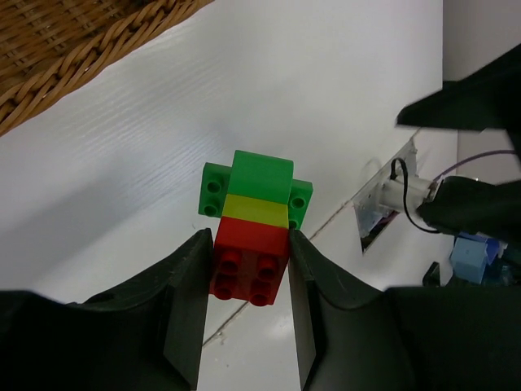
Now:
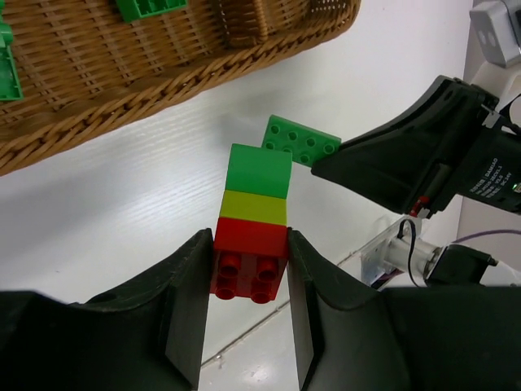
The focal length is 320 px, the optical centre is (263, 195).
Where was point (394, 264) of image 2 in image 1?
[391, 206]
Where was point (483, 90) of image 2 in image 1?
moved
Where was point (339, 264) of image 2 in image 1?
[331, 220]
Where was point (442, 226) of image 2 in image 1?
[440, 156]
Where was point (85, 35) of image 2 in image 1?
out of view
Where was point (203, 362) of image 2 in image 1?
[205, 341]
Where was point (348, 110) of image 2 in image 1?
[310, 50]
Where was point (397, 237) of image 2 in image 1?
[390, 178]
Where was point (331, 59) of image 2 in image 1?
out of view
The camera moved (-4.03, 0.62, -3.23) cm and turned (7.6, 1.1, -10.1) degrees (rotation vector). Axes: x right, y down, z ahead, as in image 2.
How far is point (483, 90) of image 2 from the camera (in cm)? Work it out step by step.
In image 1: it moved, so can't triangulate
Depth by eye ~ 22.8 cm
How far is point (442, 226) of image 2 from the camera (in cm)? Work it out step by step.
In image 1: (440, 156)
Lens distortion: small
Corrected for the turn = (440, 156) rotated by (-7.6, -1.1, 10.1) degrees = (432, 229)
Parallax in x = 432 - 442 = -10 px
Pixels from centre = 432 - 263 = 169 px
Depth = (focal length * move right - pixels from centre * move ahead) / parallax = (320 * (-4.03) - 169 * (-3.23)) / (-10) = (-1289.6 - (-545.87)) / (-10) = -743.73 / (-10) = 74.4 cm
